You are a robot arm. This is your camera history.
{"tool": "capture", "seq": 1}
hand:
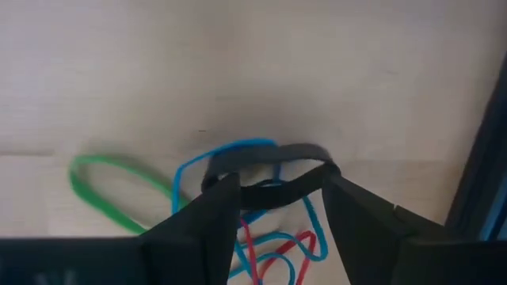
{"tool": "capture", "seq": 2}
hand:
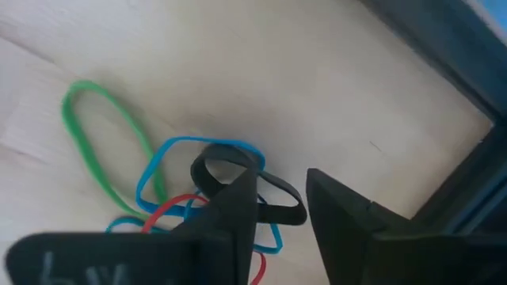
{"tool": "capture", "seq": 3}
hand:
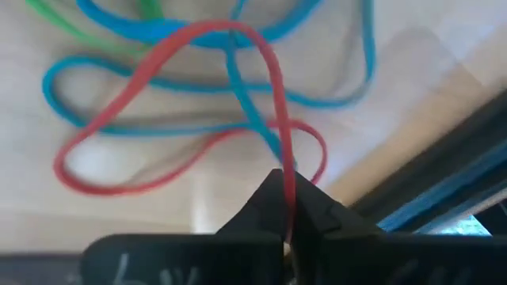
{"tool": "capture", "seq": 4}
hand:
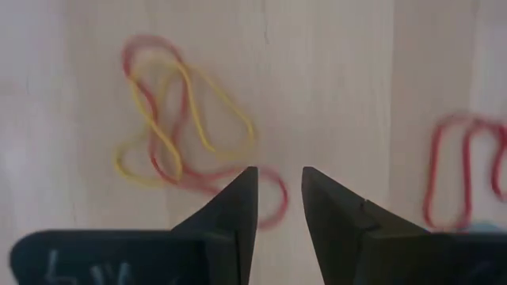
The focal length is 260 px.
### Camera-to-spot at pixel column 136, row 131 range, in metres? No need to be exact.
0.15

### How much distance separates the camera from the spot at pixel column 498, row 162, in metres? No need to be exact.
0.15

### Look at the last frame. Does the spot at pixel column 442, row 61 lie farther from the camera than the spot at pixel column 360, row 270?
yes

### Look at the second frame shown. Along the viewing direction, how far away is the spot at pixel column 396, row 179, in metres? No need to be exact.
0.16

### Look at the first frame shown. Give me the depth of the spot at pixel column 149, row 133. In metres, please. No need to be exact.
0.12

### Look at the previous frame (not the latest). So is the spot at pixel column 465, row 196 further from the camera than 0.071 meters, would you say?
yes

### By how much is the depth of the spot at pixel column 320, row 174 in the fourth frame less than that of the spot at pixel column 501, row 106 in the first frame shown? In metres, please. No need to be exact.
0.03

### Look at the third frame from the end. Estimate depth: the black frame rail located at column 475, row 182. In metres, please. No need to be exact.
0.16

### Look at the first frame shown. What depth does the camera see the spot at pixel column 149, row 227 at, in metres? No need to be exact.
0.13

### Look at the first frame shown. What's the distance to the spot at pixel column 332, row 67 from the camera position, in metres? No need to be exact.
0.12

